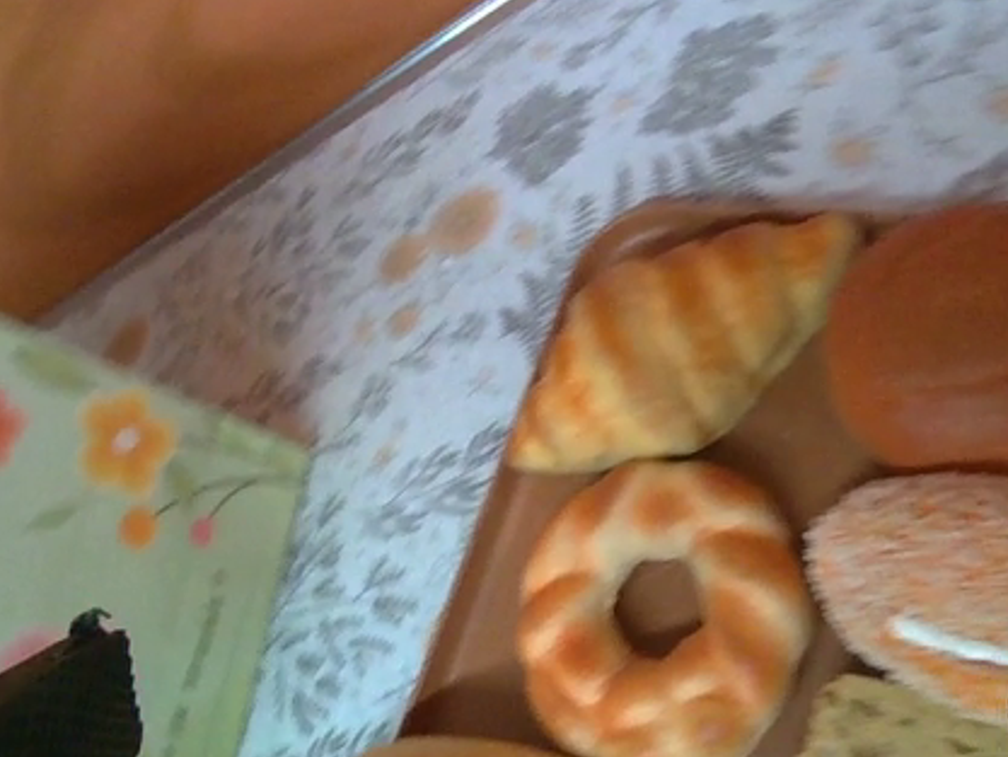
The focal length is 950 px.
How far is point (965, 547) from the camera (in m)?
0.235
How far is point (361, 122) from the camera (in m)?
0.550
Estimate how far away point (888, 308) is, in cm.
27.8
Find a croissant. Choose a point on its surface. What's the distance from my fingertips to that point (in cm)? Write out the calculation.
Where the fingertips would meet: at (579, 675), depth ~ 9.6 cm
Croissant: at (682, 339), depth ~ 31.7 cm
Ahead = object depth - fingertip depth = 31.7 - 9.6 = 22.1 cm
Right of the fingertips ~ 3.9 cm
Down from the fingertips ~ -3.9 cm
Straight-line distance = sqrt(ahead**2 + right**2 + down**2) = sqrt(22.1**2 + 3.9**2 + (-3.9)**2) = 22.8 cm
